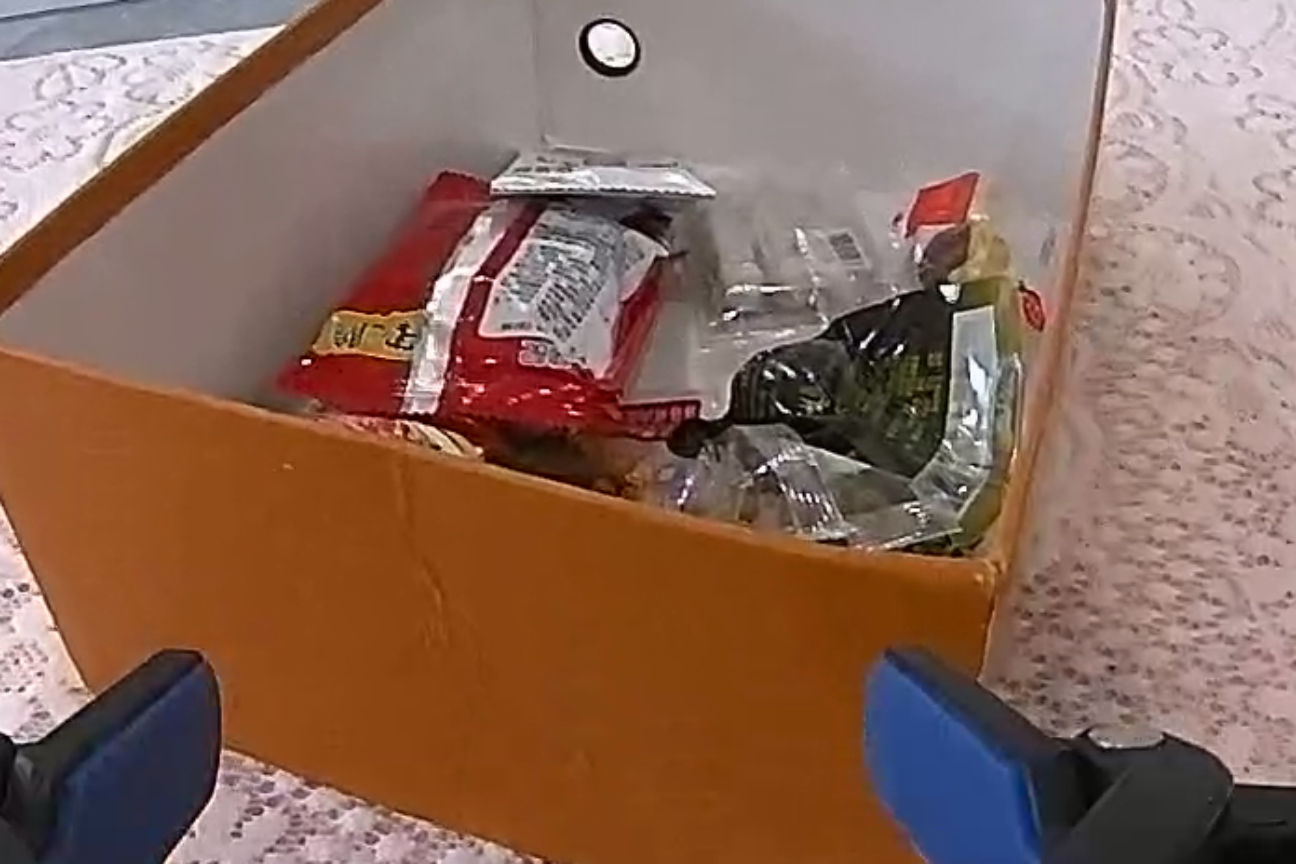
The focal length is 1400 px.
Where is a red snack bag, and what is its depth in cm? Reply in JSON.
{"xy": [509, 313], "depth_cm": 35.3}
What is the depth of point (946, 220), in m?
0.39
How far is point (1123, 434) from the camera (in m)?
0.39
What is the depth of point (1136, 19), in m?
0.61
